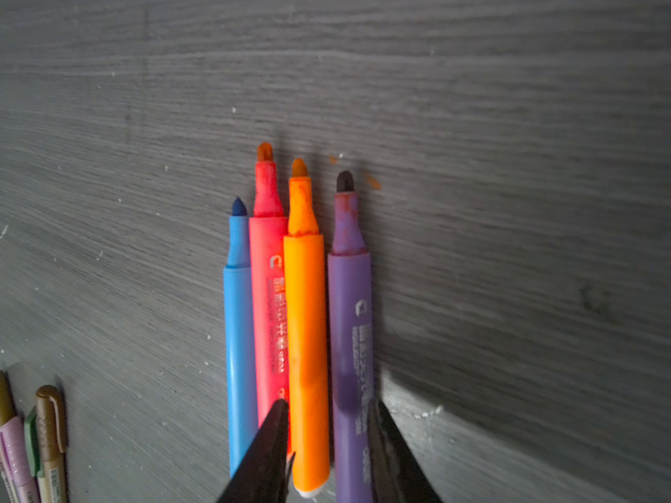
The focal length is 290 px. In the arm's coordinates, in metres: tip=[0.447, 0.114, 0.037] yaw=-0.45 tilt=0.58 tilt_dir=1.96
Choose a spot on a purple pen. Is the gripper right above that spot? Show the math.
Purple pen: pixel (349, 258)
Going straight down, the gripper lands at: (337, 412)
Error right in the picture ~ 0.000 m
Error up in the picture ~ 0.047 m
Picture right, in the arm's axes = (cos(yaw), sin(yaw)) = (cos(-0.45), sin(-0.45)) = (0.900, -0.435)
Picture up, in the arm's axes = (-sin(yaw), cos(yaw)) = (0.435, 0.900)
Move = error right * picture right + error up * picture up = 0.000 * (0.900, -0.435) + 0.047 * (0.435, 0.900) = (0.020, 0.042) m
Goal = tip + move = (0.447, 0.114) + (0.020, 0.042) = (0.467, 0.156) m
Distance to move = sqrt(0.020**2 + 0.042**2) = 0.047 m
Lined up (within 0.02 m)? 0.047 >= 0.02, so no
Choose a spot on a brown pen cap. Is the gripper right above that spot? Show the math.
Brown pen cap: pixel (52, 436)
Going straight down, the gripper lands at: (337, 412)
Error right in the picture ~ -0.266 m
Error up in the picture ~ -0.106 m
Picture right, in the arm's axes = (cos(yaw), sin(yaw)) = (cos(-0.45), sin(-0.45)) = (0.900, -0.435)
Picture up, in the arm's axes = (-sin(yaw), cos(yaw)) = (0.435, 0.900)
Move = error right * picture right + error up * picture up = -0.266 * (0.900, -0.435) + (-0.106) * (0.435, 0.900) = (-0.286, 0.020) m
Goal = tip + move = (0.447, 0.114) + (-0.286, 0.020) = (0.161, 0.134) m
Distance to move = sqrt((-0.286)**2 + 0.020**2) = 0.287 m
Lined up (within 0.02 m)? 0.287 >= 0.02, so no
